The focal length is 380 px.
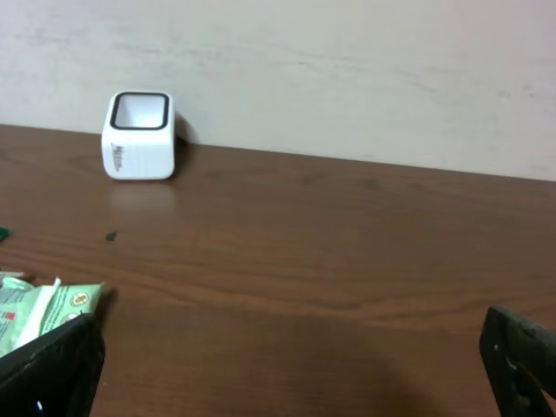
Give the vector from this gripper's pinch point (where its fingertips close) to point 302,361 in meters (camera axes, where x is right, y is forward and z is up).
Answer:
(0.017, 0.187, -0.081)

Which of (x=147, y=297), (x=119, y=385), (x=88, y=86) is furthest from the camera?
(x=88, y=86)

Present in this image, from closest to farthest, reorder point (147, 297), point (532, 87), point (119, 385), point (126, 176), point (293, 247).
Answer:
1. point (119, 385)
2. point (147, 297)
3. point (293, 247)
4. point (126, 176)
5. point (532, 87)

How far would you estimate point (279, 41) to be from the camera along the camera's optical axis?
53.2cm

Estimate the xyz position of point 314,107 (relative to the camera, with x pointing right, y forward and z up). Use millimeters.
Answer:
(56, 575, 156)

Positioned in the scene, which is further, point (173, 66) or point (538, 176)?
point (538, 176)

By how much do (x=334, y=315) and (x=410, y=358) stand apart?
0.069 meters

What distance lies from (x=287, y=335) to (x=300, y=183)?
0.874 feet

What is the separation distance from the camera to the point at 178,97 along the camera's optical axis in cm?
58.7

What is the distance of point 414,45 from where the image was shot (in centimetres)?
51.9

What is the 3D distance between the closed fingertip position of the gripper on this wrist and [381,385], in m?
0.210

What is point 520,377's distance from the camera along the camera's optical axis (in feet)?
0.264

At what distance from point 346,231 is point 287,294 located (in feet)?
0.427

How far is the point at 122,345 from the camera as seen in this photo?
28.3 cm

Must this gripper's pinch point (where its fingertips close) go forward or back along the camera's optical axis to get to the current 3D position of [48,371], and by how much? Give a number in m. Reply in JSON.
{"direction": "back", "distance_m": 0.020}

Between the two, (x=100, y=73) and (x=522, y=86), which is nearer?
(x=522, y=86)

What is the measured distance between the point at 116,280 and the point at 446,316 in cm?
29.7

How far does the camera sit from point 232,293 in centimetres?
33.7

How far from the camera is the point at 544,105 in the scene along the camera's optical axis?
0.546 meters

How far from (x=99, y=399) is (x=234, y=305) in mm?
119

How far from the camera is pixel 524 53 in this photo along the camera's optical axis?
51.2 centimetres

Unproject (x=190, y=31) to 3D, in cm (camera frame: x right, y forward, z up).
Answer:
(-12.5, 53.6, 25.3)

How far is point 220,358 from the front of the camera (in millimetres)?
279

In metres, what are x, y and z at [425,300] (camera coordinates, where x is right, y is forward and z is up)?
(0.138, 0.347, -0.086)

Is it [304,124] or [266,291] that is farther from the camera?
[304,124]

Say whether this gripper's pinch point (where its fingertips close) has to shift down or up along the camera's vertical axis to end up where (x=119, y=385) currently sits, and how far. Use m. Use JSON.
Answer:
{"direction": "down", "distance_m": 0.086}

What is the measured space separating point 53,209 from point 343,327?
34.5 centimetres
